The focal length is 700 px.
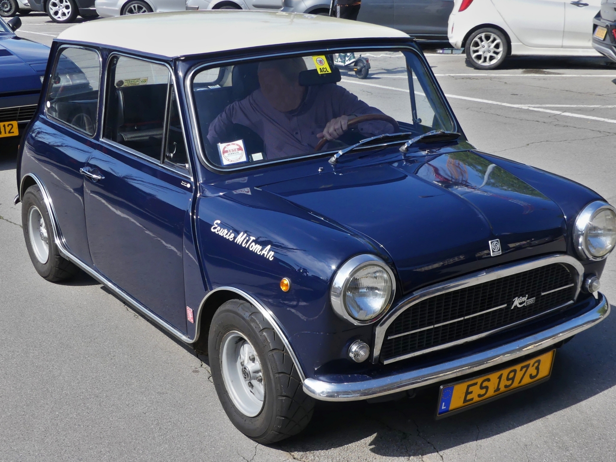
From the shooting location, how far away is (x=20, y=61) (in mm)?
7737

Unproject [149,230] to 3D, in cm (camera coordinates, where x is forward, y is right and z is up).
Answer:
(347, -78, 0)

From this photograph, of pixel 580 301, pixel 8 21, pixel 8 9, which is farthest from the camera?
pixel 8 9

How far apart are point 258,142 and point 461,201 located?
3.41 ft

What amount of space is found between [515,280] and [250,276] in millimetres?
1118

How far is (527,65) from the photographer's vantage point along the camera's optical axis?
42.9 feet

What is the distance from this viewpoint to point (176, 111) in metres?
3.38

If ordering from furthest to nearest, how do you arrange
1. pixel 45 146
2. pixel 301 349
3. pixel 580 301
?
pixel 45 146 > pixel 580 301 > pixel 301 349

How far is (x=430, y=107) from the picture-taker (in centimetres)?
398

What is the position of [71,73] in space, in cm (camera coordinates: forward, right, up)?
(453, -152, 101)

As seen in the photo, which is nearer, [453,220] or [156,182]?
[453,220]

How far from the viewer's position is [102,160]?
12.7ft

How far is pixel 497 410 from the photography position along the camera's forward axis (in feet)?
10.7

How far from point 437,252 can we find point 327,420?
102 centimetres

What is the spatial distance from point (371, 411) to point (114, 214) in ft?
5.55

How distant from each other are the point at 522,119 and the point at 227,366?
704 centimetres

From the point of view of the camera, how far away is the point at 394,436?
122 inches

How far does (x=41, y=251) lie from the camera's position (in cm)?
505

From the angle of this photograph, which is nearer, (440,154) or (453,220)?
(453,220)

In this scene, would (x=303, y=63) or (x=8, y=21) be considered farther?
(x=8, y=21)

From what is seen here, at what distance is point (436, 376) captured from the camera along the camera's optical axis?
8.92ft

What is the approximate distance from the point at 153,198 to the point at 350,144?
3.36 ft

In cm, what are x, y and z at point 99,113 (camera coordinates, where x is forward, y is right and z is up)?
(401, -119, 67)
